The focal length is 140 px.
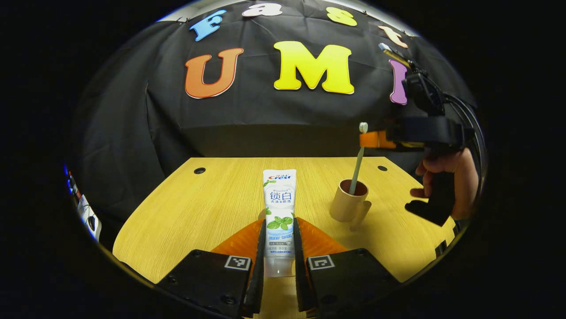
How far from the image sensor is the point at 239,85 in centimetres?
46.8

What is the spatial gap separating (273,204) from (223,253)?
0.247 feet

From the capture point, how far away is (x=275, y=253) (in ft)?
0.335

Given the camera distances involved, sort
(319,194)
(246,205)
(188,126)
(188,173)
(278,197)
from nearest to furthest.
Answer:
(278,197), (246,205), (319,194), (188,173), (188,126)

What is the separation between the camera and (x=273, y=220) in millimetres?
125

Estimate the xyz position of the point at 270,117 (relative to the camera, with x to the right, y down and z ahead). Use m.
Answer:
(-0.048, -0.192, 0.512)

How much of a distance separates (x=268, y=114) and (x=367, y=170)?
461 mm

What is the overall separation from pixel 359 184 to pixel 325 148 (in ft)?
1.022

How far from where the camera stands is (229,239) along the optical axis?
0.095 metres

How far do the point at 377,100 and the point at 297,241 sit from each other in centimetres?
67.6

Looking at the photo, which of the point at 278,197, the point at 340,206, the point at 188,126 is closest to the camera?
the point at 278,197

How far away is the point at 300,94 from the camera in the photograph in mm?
486

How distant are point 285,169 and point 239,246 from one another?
1.328 ft

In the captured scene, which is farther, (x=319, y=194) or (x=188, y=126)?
(x=188, y=126)

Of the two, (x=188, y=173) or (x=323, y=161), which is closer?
(x=188, y=173)

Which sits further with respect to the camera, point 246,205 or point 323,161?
point 323,161

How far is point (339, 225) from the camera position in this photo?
10.33 inches

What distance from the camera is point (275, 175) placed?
0.161m

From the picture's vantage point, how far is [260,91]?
482 mm

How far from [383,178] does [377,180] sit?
3.7 cm

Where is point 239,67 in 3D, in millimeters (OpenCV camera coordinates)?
(-182, -447, 440)

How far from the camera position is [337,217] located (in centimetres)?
27.0

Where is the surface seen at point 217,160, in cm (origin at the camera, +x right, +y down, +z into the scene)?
(-26.7, -0.4, 53.2)
